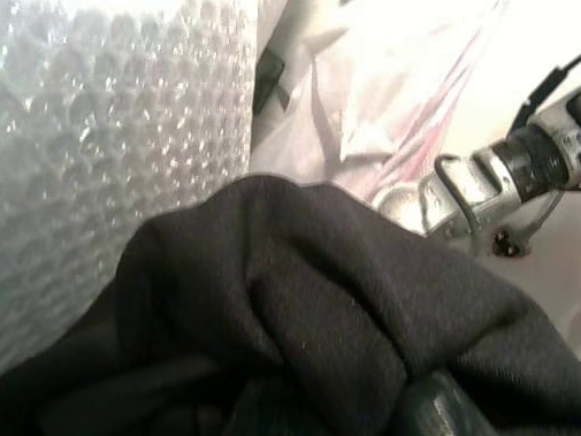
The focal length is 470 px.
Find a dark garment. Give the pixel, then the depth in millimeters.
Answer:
[304, 329], 64 millimeters

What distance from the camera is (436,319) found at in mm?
67

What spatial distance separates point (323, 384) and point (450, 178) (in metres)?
0.28

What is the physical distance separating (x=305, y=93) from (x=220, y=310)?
1.493ft

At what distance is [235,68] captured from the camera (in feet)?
0.55

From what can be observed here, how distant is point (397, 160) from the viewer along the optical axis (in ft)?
1.55

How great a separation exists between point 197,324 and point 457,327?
4.0 centimetres

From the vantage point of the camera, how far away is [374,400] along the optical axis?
0.06 metres

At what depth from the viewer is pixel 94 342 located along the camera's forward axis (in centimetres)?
8.7

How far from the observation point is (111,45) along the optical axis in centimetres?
11.4

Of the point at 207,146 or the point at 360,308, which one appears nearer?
the point at 360,308

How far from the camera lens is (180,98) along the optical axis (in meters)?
0.14

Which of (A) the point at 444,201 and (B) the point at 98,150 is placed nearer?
(B) the point at 98,150

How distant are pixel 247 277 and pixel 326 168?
1.420 ft

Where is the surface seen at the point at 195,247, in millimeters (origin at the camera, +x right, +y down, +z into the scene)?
(-15, 5, 73)

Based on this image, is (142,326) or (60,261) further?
(60,261)

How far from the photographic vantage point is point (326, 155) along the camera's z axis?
496 mm

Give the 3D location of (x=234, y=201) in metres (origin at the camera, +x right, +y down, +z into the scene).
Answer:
(-0.009, -0.003, 0.078)
